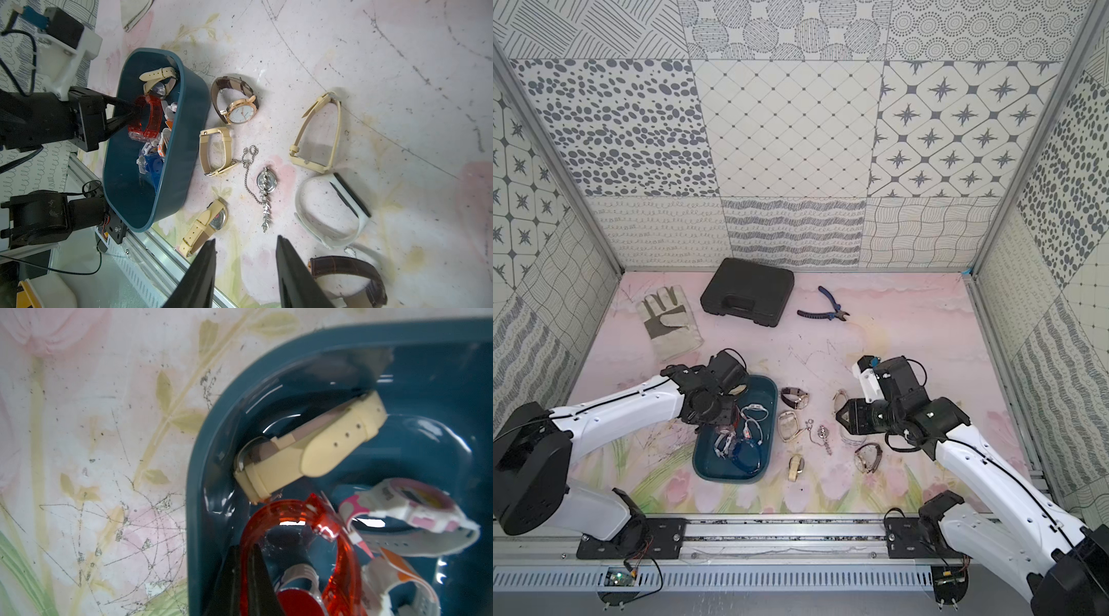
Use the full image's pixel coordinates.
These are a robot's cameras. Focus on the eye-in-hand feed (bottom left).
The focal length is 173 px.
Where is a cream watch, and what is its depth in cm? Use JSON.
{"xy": [307, 447], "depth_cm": 7.4}
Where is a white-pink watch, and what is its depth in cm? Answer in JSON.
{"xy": [416, 504], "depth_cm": 8.6}
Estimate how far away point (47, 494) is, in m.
0.147
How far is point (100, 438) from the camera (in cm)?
13.2
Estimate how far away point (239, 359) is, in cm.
11.2
